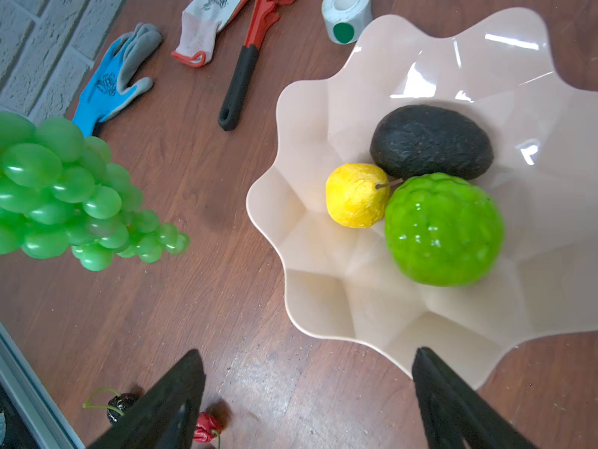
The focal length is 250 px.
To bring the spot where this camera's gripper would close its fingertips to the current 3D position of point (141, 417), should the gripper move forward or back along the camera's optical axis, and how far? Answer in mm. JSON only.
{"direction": "back", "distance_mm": 28}

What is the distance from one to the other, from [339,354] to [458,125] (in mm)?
199

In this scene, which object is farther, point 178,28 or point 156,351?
point 178,28

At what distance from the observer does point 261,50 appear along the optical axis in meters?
0.34

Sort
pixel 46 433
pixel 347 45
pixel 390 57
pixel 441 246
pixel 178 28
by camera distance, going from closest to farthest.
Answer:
pixel 441 246, pixel 390 57, pixel 347 45, pixel 46 433, pixel 178 28

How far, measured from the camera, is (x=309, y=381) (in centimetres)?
23.3

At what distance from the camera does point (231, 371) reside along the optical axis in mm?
263

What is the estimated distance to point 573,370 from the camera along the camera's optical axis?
0.555ft

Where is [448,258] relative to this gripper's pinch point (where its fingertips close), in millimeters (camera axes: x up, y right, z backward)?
(29, 88, -53)

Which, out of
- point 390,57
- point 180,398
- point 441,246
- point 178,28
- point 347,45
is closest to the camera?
point 180,398

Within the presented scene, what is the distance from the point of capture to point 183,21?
375 mm

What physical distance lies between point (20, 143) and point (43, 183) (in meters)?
0.02

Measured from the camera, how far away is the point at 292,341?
24.6cm

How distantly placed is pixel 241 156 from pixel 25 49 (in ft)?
1.64

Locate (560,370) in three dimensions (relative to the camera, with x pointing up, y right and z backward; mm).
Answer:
(-96, 185, -172)

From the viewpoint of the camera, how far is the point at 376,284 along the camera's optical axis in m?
0.21

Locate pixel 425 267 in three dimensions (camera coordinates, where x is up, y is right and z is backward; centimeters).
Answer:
(-2.6, 8.1, -15.9)

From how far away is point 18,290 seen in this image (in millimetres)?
429

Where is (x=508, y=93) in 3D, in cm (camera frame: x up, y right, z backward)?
(9.3, 15.9, -18.2)

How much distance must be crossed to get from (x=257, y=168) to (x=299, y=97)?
10.4cm

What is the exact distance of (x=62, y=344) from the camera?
0.36 metres

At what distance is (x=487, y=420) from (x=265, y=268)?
0.744 feet

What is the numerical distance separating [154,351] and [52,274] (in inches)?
9.59

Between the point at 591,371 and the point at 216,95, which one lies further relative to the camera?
the point at 216,95

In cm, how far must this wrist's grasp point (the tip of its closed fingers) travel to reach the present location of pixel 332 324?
8.8

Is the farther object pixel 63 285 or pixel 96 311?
pixel 63 285

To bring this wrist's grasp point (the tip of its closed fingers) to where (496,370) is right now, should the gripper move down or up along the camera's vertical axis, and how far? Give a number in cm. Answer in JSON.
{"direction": "down", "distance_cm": 5.4}
